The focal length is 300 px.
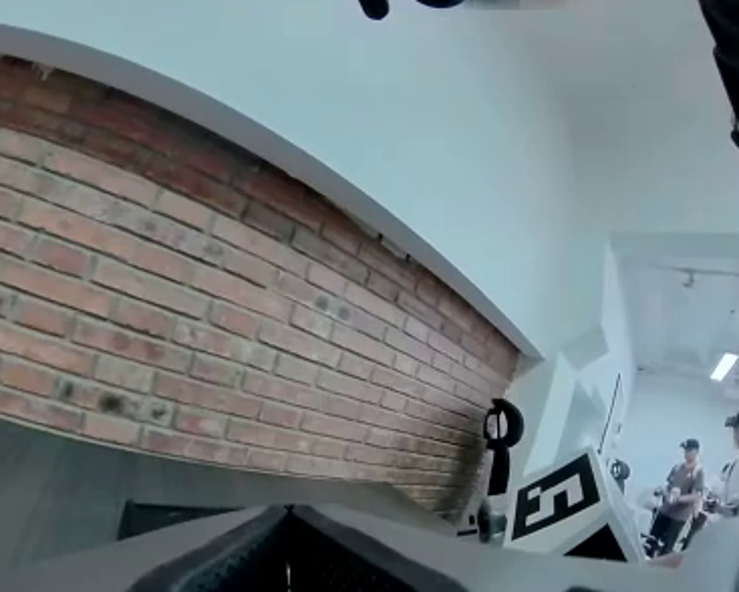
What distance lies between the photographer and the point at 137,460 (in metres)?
0.407

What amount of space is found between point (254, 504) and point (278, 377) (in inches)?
11.37

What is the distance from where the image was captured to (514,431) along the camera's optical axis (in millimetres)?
964

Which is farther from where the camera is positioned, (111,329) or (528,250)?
(528,250)

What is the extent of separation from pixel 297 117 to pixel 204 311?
428 mm

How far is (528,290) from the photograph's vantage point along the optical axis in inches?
47.66

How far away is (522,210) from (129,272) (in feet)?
4.255

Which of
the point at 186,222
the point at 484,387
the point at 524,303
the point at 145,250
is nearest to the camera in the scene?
the point at 145,250

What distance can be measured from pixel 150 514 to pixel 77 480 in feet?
0.673

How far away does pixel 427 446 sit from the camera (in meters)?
1.030

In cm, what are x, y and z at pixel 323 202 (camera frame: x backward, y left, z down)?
(-75.8, 10.8, -23.6)

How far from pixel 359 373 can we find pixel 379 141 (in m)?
0.580

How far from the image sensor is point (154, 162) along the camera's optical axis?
19.58 inches

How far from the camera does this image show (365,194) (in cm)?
66.7

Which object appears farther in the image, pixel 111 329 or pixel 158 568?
pixel 111 329

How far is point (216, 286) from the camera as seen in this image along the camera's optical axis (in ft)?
1.882

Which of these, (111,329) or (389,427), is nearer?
(111,329)

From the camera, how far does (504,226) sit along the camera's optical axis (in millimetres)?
1077

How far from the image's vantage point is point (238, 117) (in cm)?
49.7

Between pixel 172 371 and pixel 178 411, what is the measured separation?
8.8 centimetres

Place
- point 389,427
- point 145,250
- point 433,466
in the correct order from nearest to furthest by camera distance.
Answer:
point 145,250, point 389,427, point 433,466

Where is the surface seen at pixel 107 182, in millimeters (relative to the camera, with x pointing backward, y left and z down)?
(-437, 471, -245)

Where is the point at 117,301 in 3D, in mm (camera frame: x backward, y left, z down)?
(-441, 457, -10)
